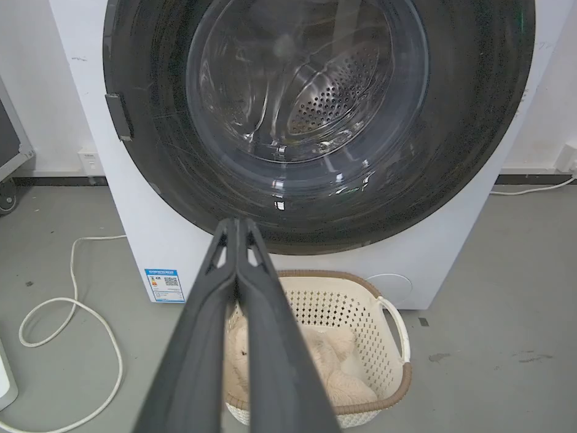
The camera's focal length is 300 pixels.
Can you tell me which is farther away, the point at <322, 251> or the point at <497, 263>? Of the point at <322, 251> and the point at <497, 263>, the one sitting further away is the point at <497, 263>.
Quick one: depth of the point at <395, 419>? The point at <395, 419> has a depth from the camera of 54.8 centimetres.
Measure how far the point at <512, 171> and the point at <322, 251> are from each other. Taking depth into account, the point at <512, 171> and the point at <322, 251> are 97.1 centimetres apart.
distance camera the point at <204, 32> Seen from the camera, the point at <204, 32> lies at a depth of 35.7 centimetres.
